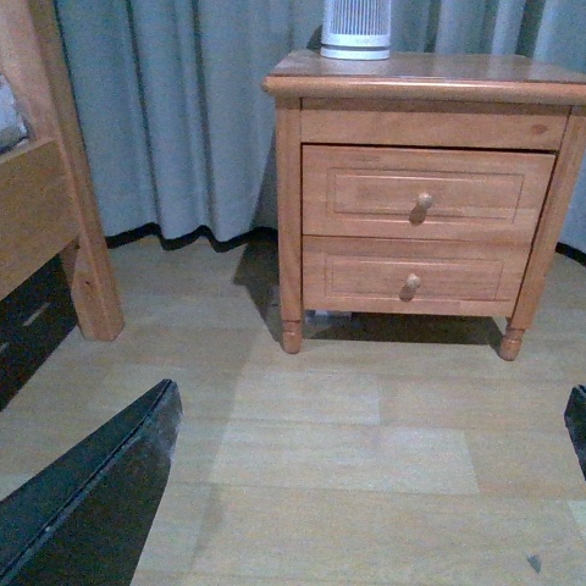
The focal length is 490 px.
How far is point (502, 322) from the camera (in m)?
1.007
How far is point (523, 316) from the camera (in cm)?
83.4
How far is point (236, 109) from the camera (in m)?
1.068
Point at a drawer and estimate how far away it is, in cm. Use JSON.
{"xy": [379, 192], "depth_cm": 73.5}
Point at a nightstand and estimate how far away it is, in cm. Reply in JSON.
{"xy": [427, 167], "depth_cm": 71.5}
